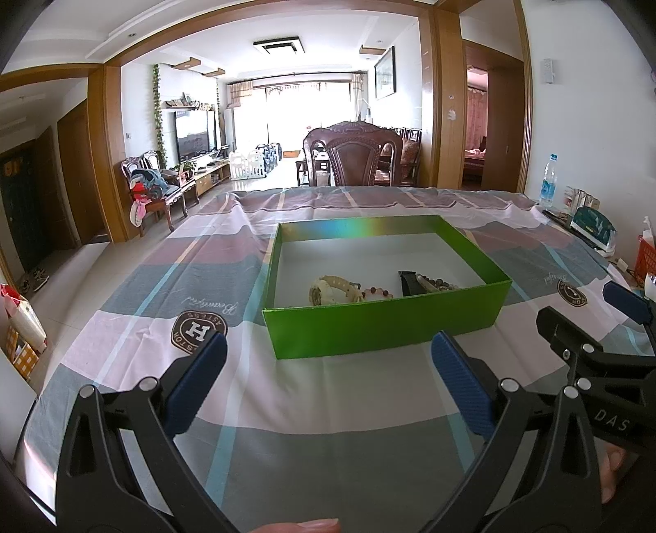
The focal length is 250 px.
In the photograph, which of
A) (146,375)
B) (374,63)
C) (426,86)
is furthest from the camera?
(374,63)

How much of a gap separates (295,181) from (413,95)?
7.793ft

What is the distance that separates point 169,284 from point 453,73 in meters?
2.597

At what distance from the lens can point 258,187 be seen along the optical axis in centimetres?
388.4

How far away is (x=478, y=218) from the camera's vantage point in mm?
576

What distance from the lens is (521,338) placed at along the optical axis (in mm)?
249

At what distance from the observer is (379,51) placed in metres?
3.246

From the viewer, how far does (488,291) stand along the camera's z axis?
237 millimetres

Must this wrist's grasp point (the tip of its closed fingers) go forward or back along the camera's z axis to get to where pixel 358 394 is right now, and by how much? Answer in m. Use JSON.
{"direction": "forward", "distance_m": 0.085}

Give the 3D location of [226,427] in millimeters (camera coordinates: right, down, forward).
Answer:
(-94, 154, 180)

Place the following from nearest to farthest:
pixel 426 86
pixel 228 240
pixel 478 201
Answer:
1. pixel 228 240
2. pixel 478 201
3. pixel 426 86

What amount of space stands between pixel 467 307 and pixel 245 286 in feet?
1.003

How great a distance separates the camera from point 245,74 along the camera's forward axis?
4.298m

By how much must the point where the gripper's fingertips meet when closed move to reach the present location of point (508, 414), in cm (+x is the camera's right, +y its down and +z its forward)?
(5.2, 1.0, -8.3)

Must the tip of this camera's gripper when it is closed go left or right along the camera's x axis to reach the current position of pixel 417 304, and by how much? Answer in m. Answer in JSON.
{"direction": "right", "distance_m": 0.086}

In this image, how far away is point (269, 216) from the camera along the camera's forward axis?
62.3 centimetres

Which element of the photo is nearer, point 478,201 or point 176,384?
point 176,384

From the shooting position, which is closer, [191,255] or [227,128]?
[191,255]

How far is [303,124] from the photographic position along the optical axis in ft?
16.811

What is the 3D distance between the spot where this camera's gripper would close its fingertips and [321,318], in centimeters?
9.7

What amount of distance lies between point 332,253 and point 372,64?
5.584m

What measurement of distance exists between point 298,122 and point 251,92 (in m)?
1.381

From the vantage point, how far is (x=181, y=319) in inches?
11.38

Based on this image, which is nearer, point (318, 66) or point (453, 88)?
point (453, 88)

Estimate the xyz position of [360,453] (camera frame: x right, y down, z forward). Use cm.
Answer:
(2.7, 16.1, 16.3)

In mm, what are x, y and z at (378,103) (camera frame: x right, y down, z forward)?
(964, -3034, 4160)

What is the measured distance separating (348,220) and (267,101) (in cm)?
576.1
